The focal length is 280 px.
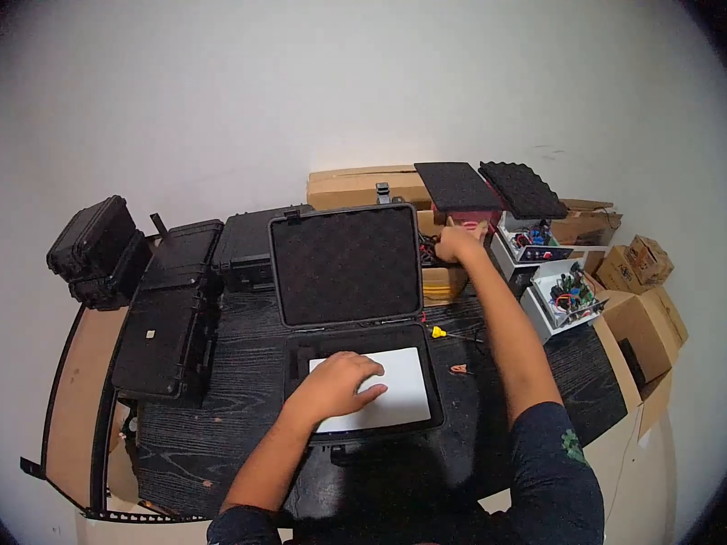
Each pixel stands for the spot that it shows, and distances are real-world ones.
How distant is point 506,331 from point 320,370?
286 mm

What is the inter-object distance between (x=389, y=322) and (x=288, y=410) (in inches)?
10.17

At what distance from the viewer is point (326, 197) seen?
0.945 metres

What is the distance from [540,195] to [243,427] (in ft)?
3.200

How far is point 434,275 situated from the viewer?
0.593 meters

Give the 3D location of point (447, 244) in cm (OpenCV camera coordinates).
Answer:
(16.1, -5.3, 51.3)

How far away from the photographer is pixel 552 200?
0.674m

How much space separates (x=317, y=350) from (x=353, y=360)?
0.421 feet

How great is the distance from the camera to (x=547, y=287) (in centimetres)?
58.7

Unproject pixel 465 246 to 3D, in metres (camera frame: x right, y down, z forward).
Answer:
(0.187, -0.047, 0.486)

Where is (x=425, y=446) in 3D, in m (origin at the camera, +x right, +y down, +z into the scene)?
(0.122, 0.331, 0.447)

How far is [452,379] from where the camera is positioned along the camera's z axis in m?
0.541

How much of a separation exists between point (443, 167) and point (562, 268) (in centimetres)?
57.7

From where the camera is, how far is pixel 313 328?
0.524 m

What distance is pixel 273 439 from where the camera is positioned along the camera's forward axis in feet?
1.110

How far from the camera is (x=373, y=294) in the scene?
52.4 centimetres

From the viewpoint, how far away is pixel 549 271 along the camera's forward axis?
2.709 feet

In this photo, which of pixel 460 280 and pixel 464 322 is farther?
pixel 464 322

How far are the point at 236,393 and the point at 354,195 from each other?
718 mm
